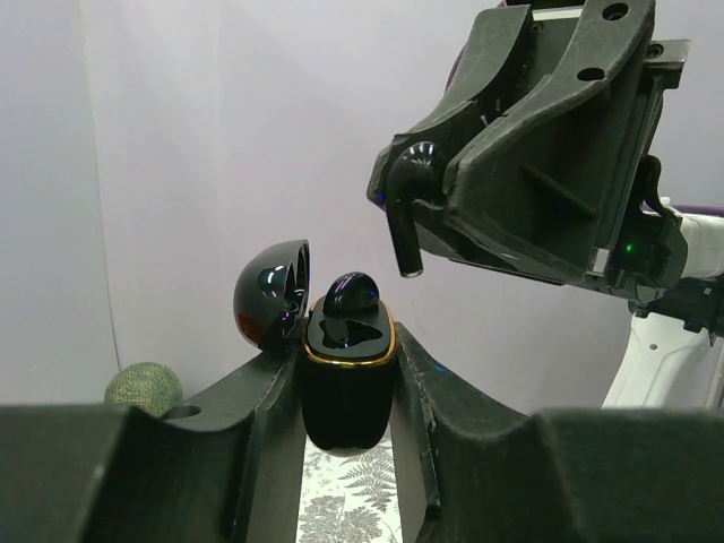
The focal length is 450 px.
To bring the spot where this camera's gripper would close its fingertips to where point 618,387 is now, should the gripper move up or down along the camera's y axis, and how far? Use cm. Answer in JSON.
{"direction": "down", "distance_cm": 9.6}

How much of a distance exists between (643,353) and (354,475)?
419mm

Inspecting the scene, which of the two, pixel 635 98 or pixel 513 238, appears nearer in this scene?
pixel 513 238

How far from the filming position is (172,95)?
715 millimetres

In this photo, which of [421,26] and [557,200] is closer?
[557,200]

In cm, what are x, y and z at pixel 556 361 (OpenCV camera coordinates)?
(31.8, 13.4, 69.1)

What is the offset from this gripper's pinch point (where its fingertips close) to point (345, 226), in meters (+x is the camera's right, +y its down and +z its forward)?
(-0.011, -0.096, 0.559)

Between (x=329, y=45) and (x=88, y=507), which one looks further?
(x=329, y=45)

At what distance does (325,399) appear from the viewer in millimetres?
114

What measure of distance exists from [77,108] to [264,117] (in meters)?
0.330

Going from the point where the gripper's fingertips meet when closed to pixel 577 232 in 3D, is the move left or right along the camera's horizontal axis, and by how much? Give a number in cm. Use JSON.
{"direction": "right", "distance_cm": 7.7}

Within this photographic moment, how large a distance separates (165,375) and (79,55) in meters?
0.549

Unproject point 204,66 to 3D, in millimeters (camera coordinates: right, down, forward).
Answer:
(-234, -328, 690)

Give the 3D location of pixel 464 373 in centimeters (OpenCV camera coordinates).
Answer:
(18.3, 16.2, 72.9)

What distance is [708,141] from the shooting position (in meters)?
0.572

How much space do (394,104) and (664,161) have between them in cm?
37.5

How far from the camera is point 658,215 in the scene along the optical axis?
0.846 feet

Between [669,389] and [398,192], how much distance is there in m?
0.451

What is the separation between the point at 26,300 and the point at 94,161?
10.48 inches

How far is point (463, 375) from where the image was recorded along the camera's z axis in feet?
2.396

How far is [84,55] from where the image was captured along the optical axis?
0.738 meters

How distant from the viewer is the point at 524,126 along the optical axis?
118 millimetres

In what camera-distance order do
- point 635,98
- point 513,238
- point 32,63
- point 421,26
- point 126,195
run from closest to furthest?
point 513,238
point 635,98
point 421,26
point 32,63
point 126,195

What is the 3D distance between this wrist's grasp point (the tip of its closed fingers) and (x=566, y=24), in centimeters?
14.5

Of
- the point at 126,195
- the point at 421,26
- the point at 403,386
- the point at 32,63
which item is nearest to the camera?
the point at 403,386

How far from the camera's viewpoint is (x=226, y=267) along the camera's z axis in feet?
2.545

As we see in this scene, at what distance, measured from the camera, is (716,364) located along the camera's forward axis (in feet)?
2.086
